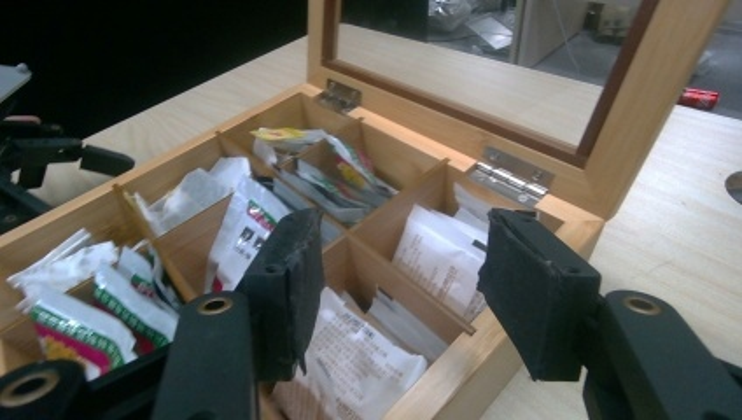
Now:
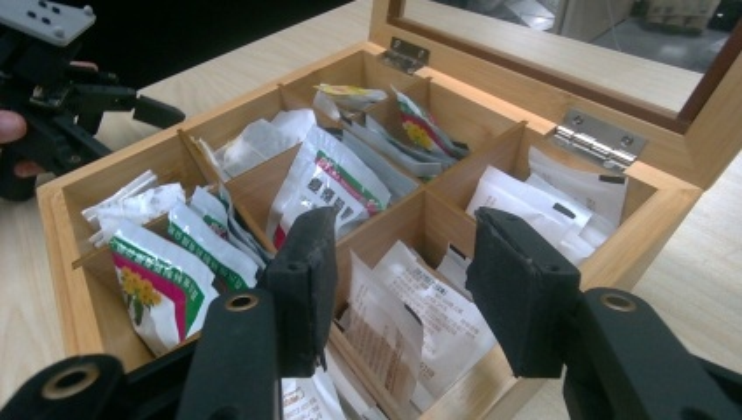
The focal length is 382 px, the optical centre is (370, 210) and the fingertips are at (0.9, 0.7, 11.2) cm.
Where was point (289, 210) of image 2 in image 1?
[224, 261]
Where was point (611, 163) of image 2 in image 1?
[526, 197]
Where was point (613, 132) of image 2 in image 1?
[525, 167]
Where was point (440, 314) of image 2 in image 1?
[367, 358]
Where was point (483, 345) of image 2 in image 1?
[406, 388]
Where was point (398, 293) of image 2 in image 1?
[329, 339]
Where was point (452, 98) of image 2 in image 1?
[382, 138]
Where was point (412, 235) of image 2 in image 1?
[342, 279]
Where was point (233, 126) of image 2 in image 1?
[172, 177]
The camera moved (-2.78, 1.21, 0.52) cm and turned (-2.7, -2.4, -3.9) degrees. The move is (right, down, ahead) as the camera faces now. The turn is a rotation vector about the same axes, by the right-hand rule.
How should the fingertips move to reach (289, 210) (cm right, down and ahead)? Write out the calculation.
Match in image 1: (224, 261)
Lens distortion: small
Corrected for the turn = (224, 261) rotated by (2.7, 2.4, 3.9) degrees = (240, 233)
Shift in x = 240 - 289 = -49 px
Pixels from centre = 240 - 370 = -130 px
Depth = (focal length · move right - pixels from centre · move ahead) / shift = (382 · (-2.78) - (-130) · 0.52) / (-49) = (-1061.96 - (-67.6)) / (-49) = -994.36 / (-49) = 20.3 cm
Right of the camera = (x - centre x) · depth / focal length = (289 - 370) · 20.3 / 382 = -4.3 cm
Down from the camera = (y - centre y) · depth / focal length = (210 - 210) · 20.3 / 382 = 0.0 cm
From the fingertips = (right, down, depth) - fingertips = (-4.3, 0.0, 20.3) - (0.9, 0.7, 11.2) = (-5.2, -0.7, 9.1) cm
Between the fingers? no
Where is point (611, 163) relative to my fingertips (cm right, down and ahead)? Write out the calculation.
Match in image 1: (526, 197)
Lens distortion: small
Corrected for the turn = (526, 197) rotated by (2.7, 2.4, 3.9) degrees = (547, 190)
Shift in x = 547 - 611 = -64 px
Pixels from centre = 547 - 370 = 177 px
Depth = (focal length · move right - pixels from centre · move ahead) / shift = (382 · (-2.78) - 177 · 0.52) / (-64) = (-1061.96 - 92.04) / (-64) = -1154 / (-64) = 18.0 cm
Right of the camera = (x - centre x) · depth / focal length = (611 - 370) · 18.0 / 382 = 11.4 cm
Down from the camera = (y - centre y) · depth / focal length = (163 - 210) · 18.0 / 382 = -2.2 cm
From the fingertips = (right, down, depth) - fingertips = (11.4, -2.2, 18.0) - (0.9, 0.7, 11.2) = (10.5, -2.9, 6.8) cm
Between the fingers? no
